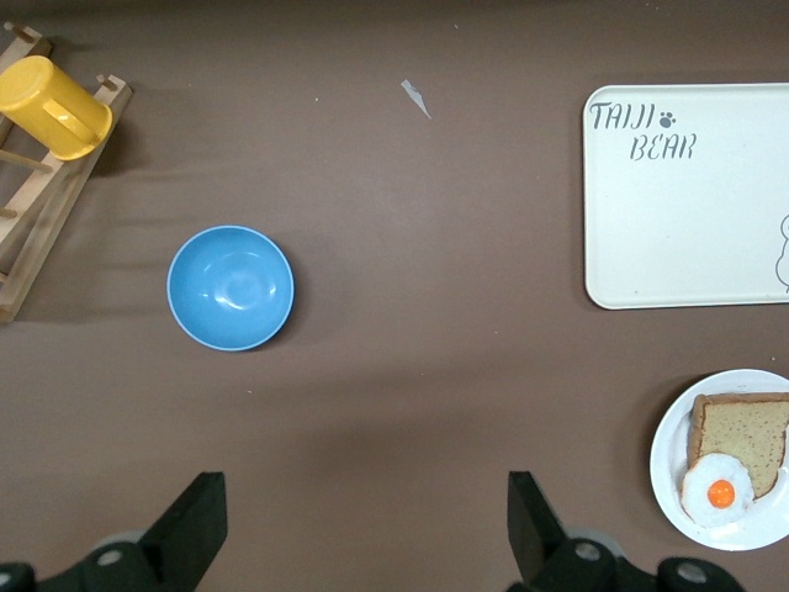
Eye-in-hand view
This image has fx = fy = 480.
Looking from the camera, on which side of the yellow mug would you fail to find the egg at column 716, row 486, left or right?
left
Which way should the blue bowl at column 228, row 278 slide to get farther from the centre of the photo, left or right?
left
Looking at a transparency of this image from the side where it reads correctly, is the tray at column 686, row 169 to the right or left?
right
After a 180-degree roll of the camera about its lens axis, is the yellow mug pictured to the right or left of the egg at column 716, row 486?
right
